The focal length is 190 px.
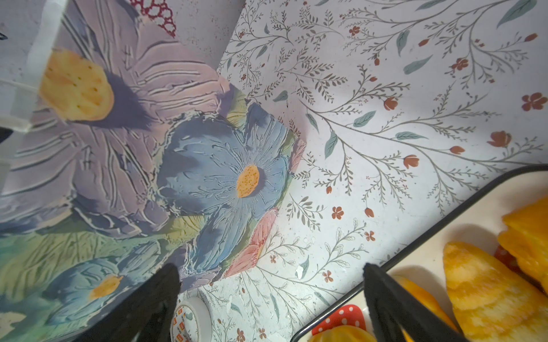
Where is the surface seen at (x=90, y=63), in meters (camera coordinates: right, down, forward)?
(-0.092, -0.049, 0.097)

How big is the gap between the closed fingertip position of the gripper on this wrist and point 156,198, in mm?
103

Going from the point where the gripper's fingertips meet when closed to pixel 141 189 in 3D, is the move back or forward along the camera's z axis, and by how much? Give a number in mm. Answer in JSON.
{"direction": "forward", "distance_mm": 38}

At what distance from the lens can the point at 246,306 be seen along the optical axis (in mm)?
319

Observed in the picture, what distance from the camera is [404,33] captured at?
0.26 m

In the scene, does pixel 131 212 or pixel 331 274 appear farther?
pixel 331 274

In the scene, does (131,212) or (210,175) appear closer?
(131,212)

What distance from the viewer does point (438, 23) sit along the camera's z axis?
23.6cm

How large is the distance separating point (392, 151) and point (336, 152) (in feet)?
0.23

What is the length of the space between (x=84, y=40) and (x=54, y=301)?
144 mm

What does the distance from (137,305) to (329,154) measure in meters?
0.26

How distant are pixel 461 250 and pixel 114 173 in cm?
27.9

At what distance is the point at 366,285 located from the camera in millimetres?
92

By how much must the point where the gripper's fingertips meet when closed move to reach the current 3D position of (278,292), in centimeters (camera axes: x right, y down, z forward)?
(1.1, 12.7, 19.7)

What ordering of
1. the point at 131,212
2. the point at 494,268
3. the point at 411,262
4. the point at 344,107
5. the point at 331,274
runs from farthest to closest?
the point at 344,107 > the point at 331,274 > the point at 411,262 > the point at 494,268 > the point at 131,212

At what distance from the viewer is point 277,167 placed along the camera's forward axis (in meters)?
0.26

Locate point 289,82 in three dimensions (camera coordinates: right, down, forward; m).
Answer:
(0.032, -0.143, 0.346)

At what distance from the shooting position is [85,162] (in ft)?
0.35

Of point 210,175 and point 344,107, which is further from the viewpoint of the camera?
point 344,107

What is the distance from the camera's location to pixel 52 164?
0.321 feet

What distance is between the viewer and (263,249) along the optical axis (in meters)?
0.32

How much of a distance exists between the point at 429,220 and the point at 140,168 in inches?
10.97

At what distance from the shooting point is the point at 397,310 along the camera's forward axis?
0.07 m

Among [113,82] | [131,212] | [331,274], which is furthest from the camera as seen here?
[331,274]

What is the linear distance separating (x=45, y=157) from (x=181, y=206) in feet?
0.27

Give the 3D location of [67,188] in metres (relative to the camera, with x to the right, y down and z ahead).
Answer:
(-0.112, 0.011, 0.104)

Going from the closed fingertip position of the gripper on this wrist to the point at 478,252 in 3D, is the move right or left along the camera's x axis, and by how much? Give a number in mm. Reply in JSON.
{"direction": "right", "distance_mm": 178}
